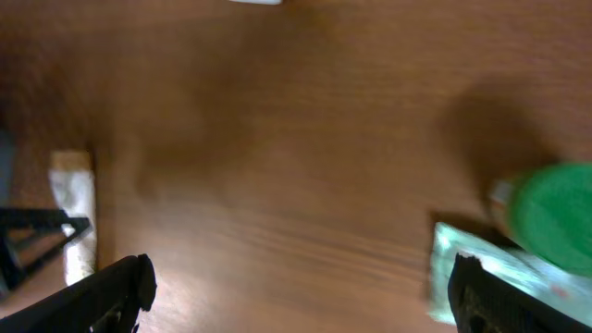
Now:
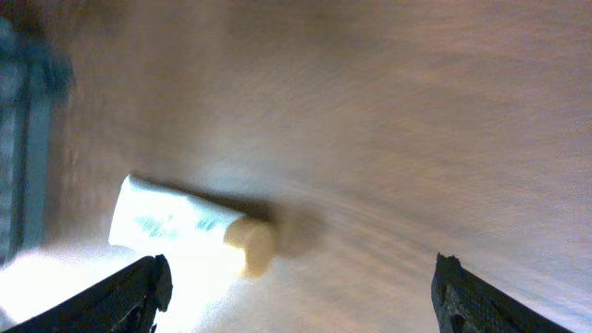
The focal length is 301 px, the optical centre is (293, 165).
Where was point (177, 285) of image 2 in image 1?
hidden
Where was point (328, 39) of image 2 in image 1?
[212, 97]
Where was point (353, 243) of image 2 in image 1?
[243, 234]
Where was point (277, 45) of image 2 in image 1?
[181, 105]
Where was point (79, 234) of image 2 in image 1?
[39, 275]
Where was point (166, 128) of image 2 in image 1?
[109, 172]
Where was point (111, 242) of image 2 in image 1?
[68, 275]
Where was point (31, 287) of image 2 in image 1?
out of view
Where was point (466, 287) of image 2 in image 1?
on the gripper
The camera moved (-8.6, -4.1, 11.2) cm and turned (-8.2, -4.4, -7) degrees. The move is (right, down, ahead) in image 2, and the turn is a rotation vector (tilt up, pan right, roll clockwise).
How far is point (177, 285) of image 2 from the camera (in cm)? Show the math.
In image 1: hidden, so can't triangulate
Estimated depth ≈ 34.3 cm
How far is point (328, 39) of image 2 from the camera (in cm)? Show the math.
In image 1: (212, 97)
Lens distortion: small
Without the rotation = (212, 97) rotated by (8.2, 4.4, 7) degrees = (245, 43)
Shift in x = 245 - 328 = -83 px
Pixels from centre = 245 - 293 = -48 px
Depth = (focal length × move right - pixels from centre × move ahead) / shift = (301 × (-8.6) - (-48) × 11.2) / (-83) = (-2588.6 - (-537.6)) / (-83) = -2051 / (-83) = 24.7 cm
